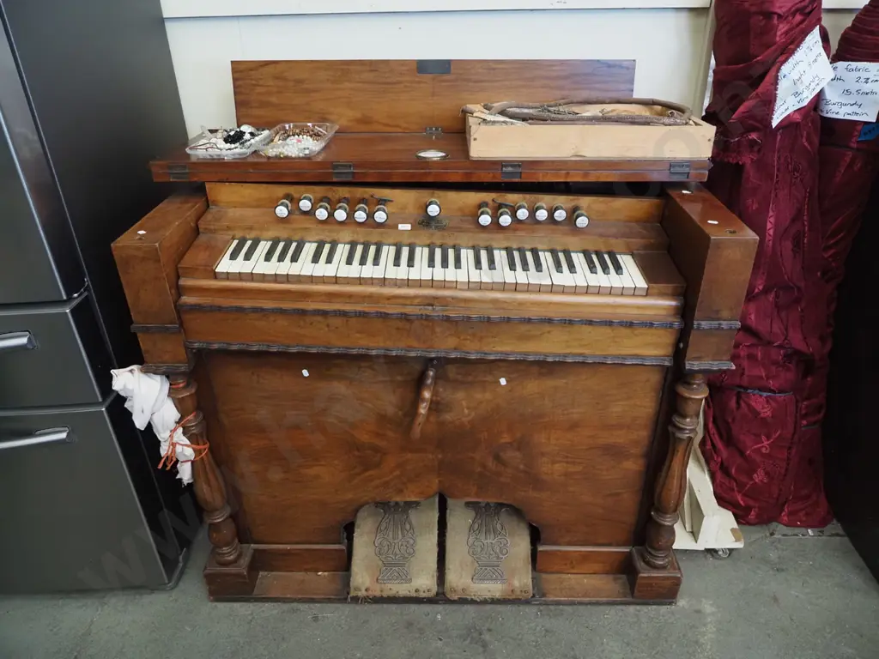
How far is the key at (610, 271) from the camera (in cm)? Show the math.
Edge pixels: (603, 253), (619, 295)
Real size: about 9.3 cm
Size in pixels = sqrt((619 - 603)^2 + (295 - 253)^2) = 45 px
Focal length: about 610 px
Distance = focal length * real size / size in pixels = 610 * 9.3 / 45 = 126.1 cm
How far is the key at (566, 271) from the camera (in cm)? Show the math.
Edge pixels: (564, 250), (570, 292)
Real size: about 8.7 cm
Size in pixels = sqrt((570 - 564)^2 + (292 - 250)^2) = 42 px
Distance = focal length * real size / size in pixels = 610 * 8.7 / 42 = 126.4 cm
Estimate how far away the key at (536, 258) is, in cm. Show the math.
Edge pixels: (534, 248), (540, 272)
Real size: about 5.3 cm
Size in pixels = sqrt((540 - 534)^2 + (272 - 248)^2) = 25 px
Distance = focal length * real size / size in pixels = 610 * 5.3 / 25 = 129.3 cm
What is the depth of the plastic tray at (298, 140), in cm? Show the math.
Edge pixels: (259, 150), (337, 126)
Real size: about 18.9 cm
Size in pixels = sqrt((337 - 259)^2 + (150 - 126)^2) = 82 px
Distance = focal length * real size / size in pixels = 610 * 18.9 / 82 = 140.6 cm
